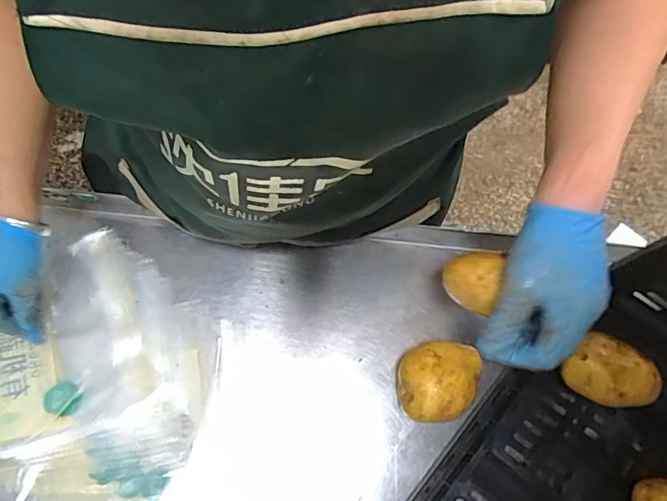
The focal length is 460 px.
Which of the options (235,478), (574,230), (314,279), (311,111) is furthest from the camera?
(314,279)

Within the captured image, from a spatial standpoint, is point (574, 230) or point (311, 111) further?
point (574, 230)

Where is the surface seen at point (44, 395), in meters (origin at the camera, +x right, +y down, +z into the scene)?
(-0.293, 0.147, 0.420)

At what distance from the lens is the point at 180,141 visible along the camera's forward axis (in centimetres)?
28.9

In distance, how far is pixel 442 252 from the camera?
52.4 centimetres

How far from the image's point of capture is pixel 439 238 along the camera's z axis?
1.655 feet

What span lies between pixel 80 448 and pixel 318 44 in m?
0.423

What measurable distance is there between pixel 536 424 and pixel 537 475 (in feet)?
0.149

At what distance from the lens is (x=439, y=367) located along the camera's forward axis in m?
0.428

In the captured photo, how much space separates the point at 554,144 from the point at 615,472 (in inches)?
11.53

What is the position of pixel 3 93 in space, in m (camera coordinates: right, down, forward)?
(-0.281, -0.133, 0.372)

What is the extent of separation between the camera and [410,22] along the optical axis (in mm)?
228

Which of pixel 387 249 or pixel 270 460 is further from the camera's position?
pixel 387 249

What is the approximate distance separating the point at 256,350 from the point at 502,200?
1179 millimetres

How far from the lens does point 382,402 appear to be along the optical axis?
46.2 centimetres

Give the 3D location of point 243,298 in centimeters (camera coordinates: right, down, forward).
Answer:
(-9.9, 5.3, 49.0)

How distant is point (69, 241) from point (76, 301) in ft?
0.226

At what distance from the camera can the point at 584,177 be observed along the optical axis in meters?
0.351

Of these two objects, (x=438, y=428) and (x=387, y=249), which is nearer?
(x=438, y=428)

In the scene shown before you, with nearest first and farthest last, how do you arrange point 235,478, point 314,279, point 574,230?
1. point 574,230
2. point 235,478
3. point 314,279

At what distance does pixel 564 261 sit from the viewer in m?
0.344

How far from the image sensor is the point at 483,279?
37.9cm

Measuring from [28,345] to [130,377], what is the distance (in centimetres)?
11.5
